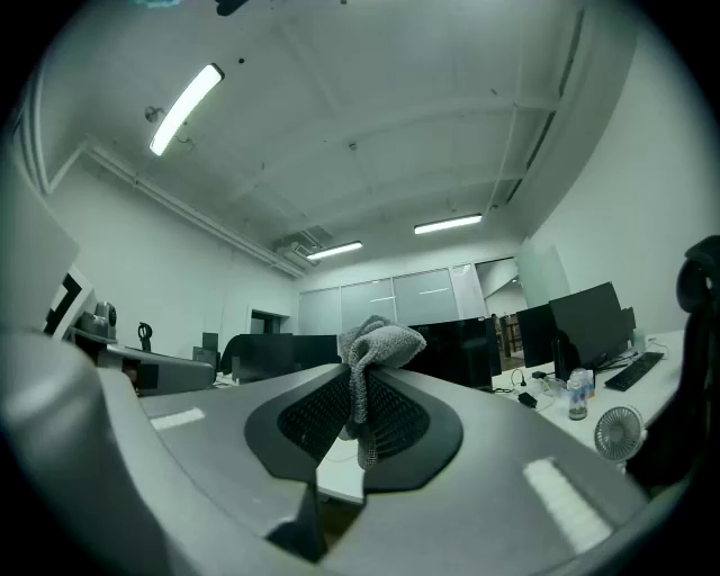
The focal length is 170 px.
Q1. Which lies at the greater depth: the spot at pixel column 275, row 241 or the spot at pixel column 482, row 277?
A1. the spot at pixel column 275, row 241

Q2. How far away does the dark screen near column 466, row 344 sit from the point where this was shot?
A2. roughly 0.63 metres

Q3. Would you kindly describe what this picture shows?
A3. A wide-angle view of an office with desks, computer monitors and ceiling lights, with a gripper in the foreground holding a grey cloth.

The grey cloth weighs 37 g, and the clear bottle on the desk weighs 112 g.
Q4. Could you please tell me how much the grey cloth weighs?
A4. 37 g

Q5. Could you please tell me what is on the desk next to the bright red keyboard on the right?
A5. The keyboard on the right is actually black, not red.

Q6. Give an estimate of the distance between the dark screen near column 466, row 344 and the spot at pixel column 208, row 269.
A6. roughly 3.56 metres

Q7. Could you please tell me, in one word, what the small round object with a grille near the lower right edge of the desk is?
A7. Fan

